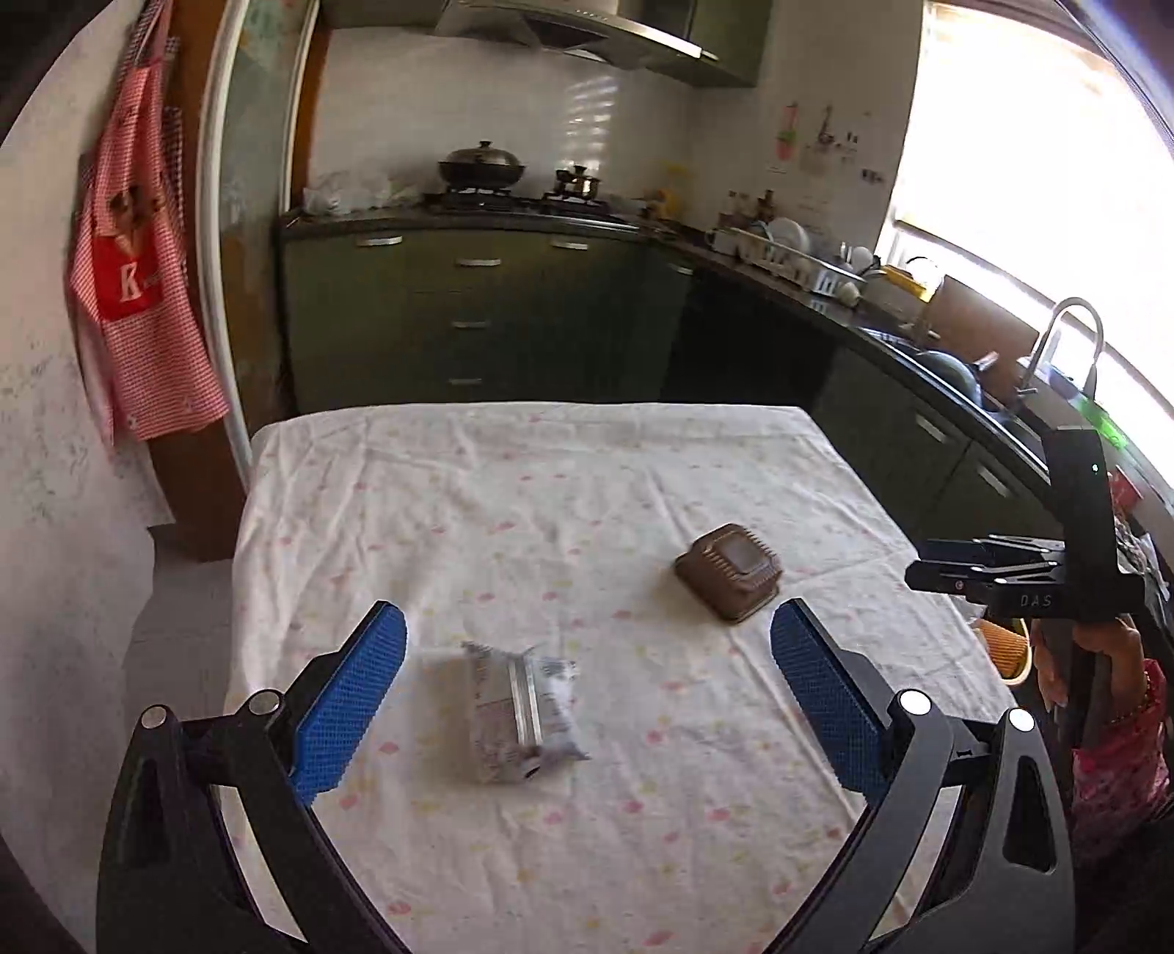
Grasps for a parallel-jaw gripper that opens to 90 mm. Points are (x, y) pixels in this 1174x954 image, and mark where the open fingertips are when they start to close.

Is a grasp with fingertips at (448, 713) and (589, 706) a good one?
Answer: Yes

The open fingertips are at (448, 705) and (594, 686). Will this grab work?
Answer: Yes

